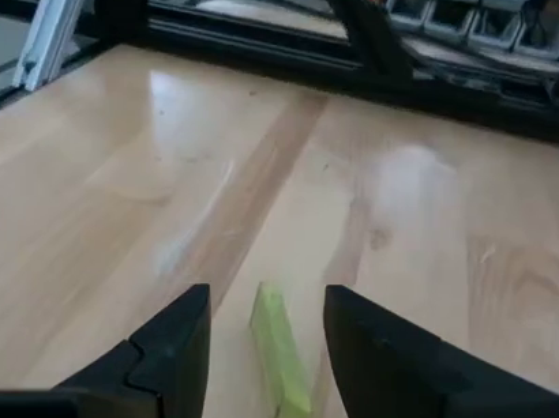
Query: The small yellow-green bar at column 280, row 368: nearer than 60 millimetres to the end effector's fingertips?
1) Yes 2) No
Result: 1
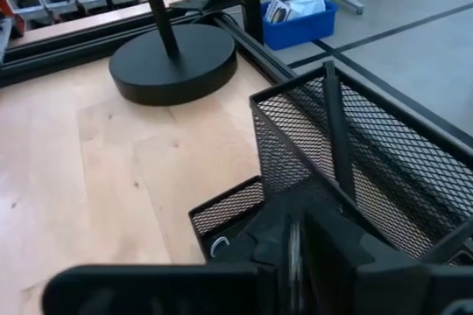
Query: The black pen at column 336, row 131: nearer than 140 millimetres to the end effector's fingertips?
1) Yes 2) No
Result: 1
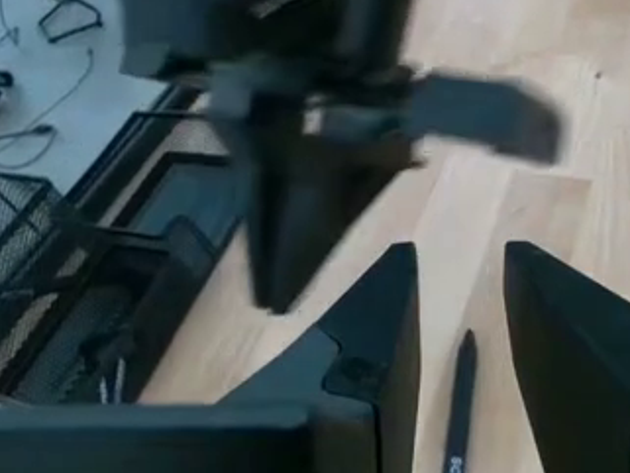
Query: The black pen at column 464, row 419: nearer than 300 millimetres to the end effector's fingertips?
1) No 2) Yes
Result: 2
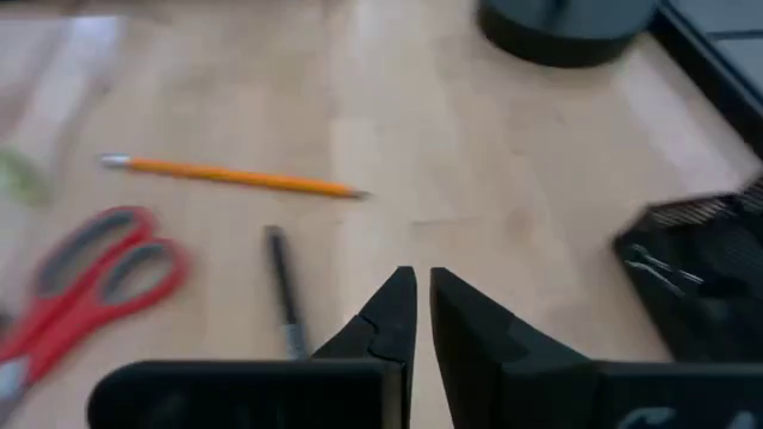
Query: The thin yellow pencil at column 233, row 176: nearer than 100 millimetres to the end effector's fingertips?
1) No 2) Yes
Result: 1
